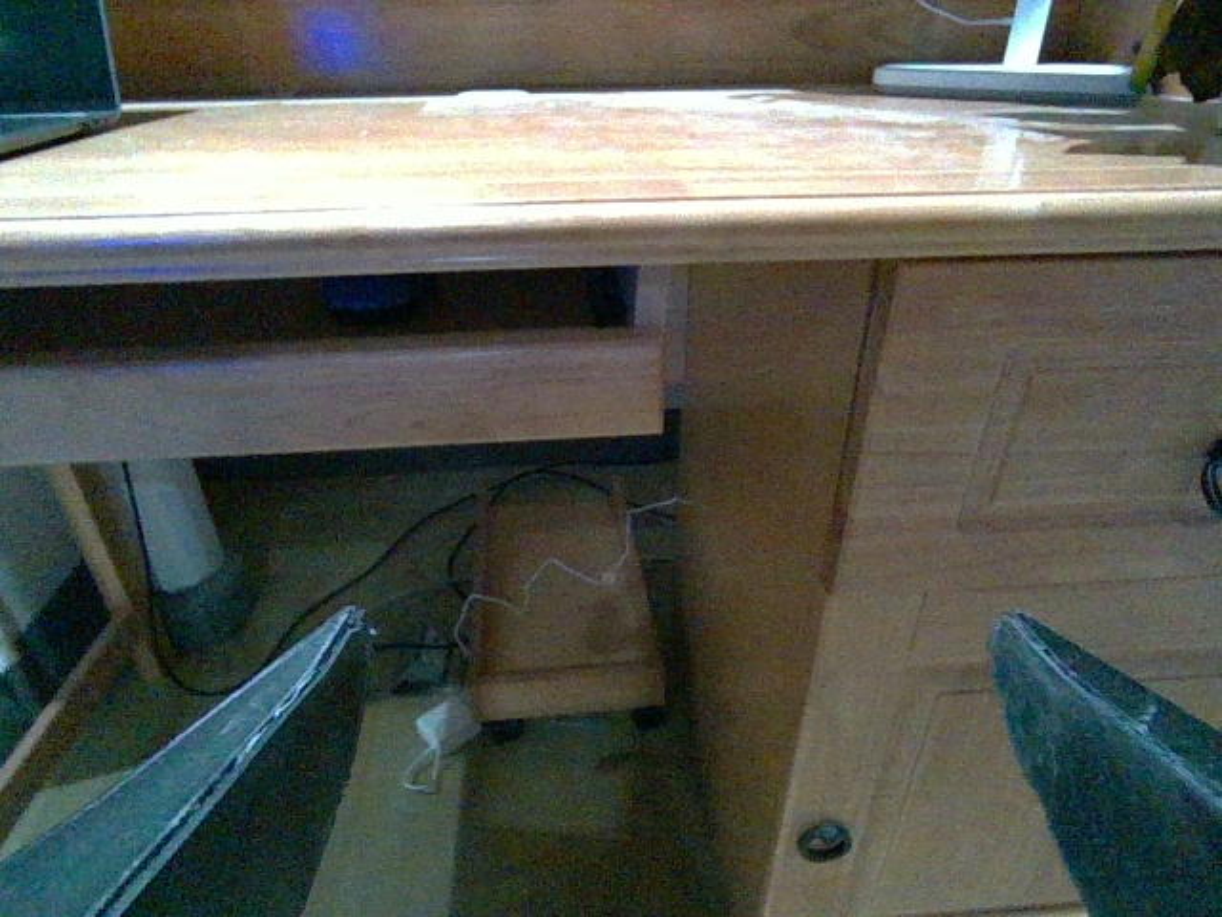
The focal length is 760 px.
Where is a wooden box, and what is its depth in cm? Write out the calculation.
Position in the image: (564, 600)
Edges: (473, 613), (646, 600)
Size in the image = sqrt((646 - 473)**2 + (613 - 600)**2) = 173 px
Physical size ~ 24.8 cm
Distance = focal length * physical size / size in the image = 760 * 24.8 / 173 = 108.9 cm
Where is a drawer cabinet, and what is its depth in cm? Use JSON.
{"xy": [1012, 574], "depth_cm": 42.5}
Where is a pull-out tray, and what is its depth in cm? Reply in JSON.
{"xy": [325, 394], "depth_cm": 33.5}
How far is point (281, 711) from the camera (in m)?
0.077
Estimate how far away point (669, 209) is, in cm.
30.1
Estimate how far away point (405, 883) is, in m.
0.843
